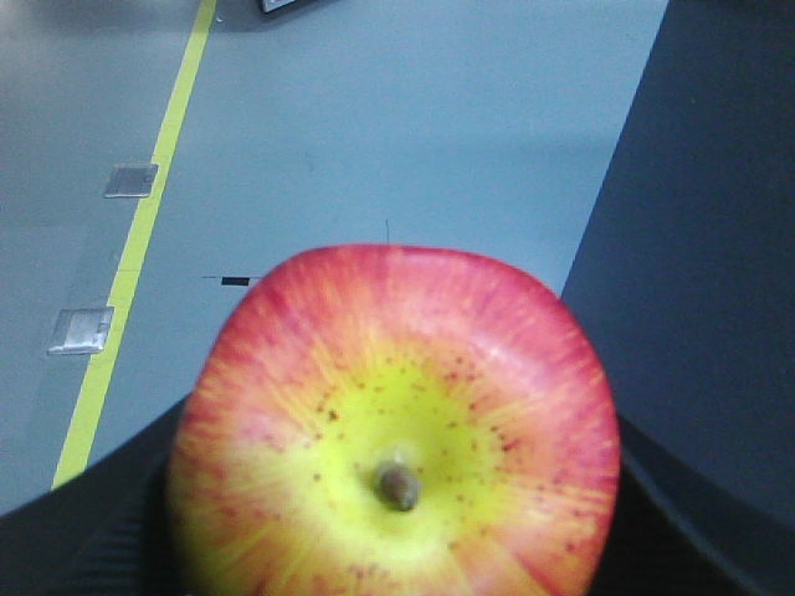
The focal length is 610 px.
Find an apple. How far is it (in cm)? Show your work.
Pixel: (399, 428)
Edge pixels: (181, 420), (615, 420)
Apparent size = 615 - 181 = 434 px
True size ≈ 6.6 cm
Depth = focal length * true size / apparent size = 610 * 6.6 / 434 = 9.3 cm
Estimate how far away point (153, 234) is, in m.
1.499
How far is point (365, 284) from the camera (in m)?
0.098
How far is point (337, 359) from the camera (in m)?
0.092
